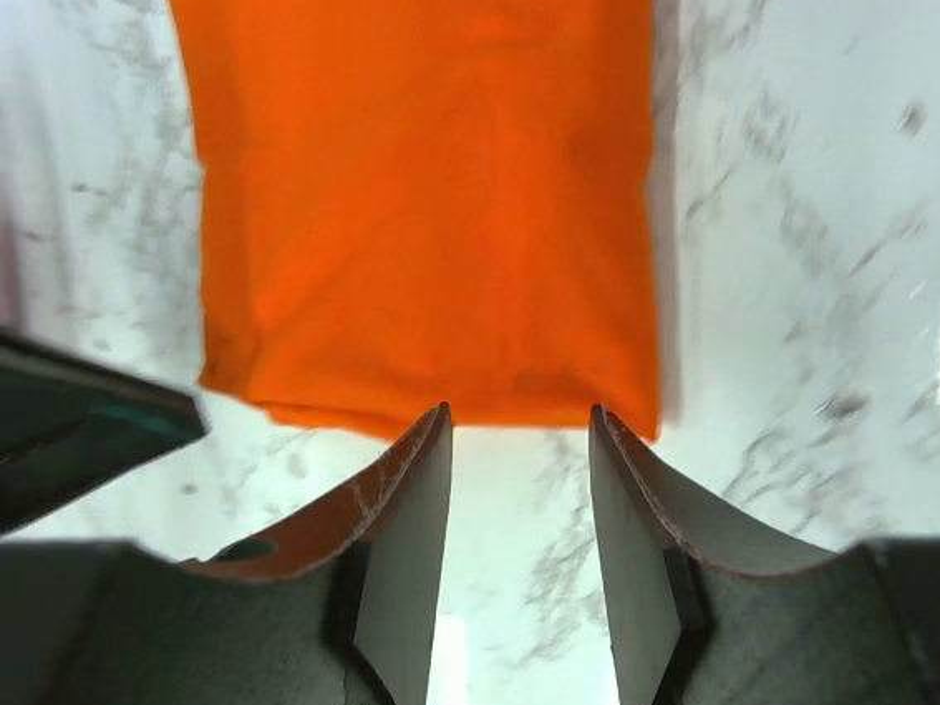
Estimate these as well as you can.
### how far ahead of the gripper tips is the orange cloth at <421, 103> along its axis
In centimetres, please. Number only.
11.5

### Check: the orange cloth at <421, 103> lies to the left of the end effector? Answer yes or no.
yes

